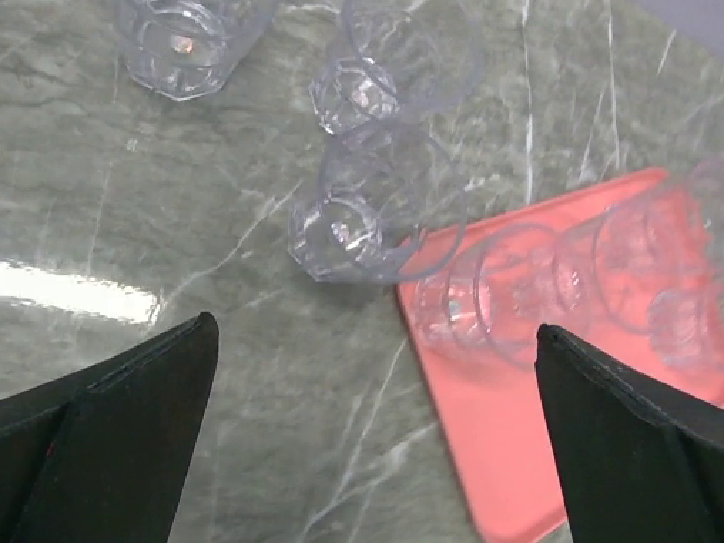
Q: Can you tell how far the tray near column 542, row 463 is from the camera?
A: 0.396 meters
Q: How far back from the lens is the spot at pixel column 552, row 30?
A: 0.466 meters
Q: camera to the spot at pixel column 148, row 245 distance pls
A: 0.316 meters
